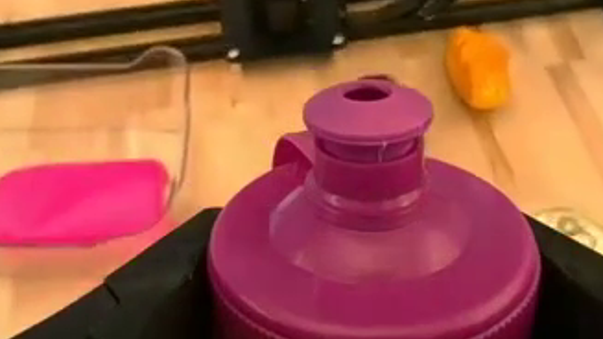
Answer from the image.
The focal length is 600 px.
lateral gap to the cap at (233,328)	left: 1.8 centimetres
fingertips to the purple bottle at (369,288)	2.0 centimetres
